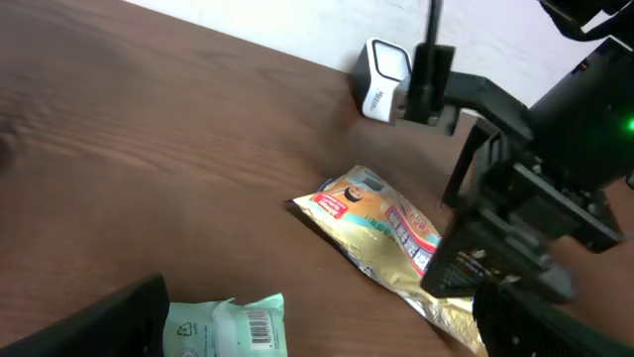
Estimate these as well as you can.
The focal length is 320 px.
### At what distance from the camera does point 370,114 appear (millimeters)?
Roughly 502 millimeters from the viewpoint.

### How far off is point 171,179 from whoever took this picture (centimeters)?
Point 171,179 sits about 28.3 centimeters away.

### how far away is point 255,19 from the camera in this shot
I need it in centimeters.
Depth: 52.0 centimeters.

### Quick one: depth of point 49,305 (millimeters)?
I'd estimate 187 millimeters.

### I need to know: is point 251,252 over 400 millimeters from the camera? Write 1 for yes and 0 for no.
0

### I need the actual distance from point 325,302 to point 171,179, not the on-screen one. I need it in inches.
Looks like 6.6 inches.

